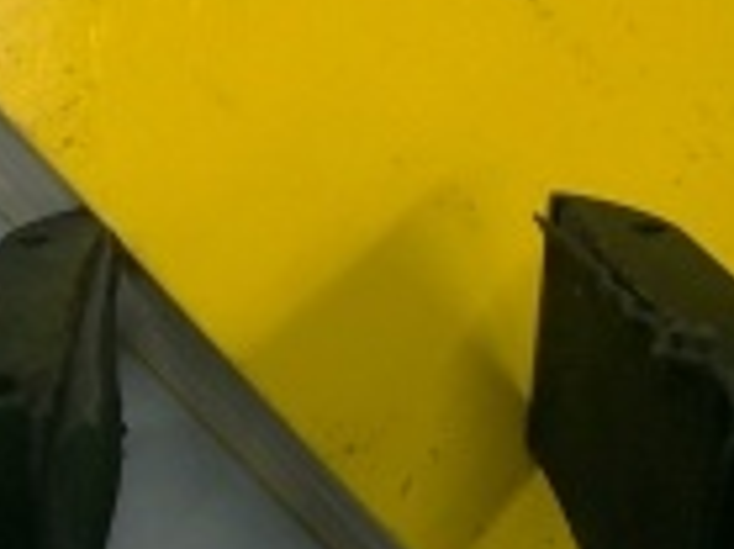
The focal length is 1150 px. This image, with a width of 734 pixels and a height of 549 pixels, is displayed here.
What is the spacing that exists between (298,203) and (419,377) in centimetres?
1.9

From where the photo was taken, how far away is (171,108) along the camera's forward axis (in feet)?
0.329

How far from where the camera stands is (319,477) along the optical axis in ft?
0.382

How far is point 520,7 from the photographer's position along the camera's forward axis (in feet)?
0.451

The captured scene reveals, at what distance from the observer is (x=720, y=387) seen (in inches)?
2.92

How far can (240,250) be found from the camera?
0.100 meters

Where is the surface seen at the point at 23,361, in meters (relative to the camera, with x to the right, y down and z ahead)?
(-0.022, 0.005, 0.071)

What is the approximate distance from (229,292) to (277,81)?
2.3 centimetres

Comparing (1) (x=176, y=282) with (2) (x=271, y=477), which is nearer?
(1) (x=176, y=282)

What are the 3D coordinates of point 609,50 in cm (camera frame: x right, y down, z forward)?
(3.0, -2.8, 14.5)

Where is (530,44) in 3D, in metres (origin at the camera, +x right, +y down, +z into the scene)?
(0.019, -0.027, 0.136)

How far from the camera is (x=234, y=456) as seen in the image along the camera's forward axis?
11.8 centimetres

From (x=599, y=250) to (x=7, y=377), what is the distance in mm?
48

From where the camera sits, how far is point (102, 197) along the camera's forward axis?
0.096 meters

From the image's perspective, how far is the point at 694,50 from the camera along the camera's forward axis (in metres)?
0.156

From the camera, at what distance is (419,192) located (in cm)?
11.6

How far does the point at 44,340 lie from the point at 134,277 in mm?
23

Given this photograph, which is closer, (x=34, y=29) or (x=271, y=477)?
(x=34, y=29)

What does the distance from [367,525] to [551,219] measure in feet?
0.121
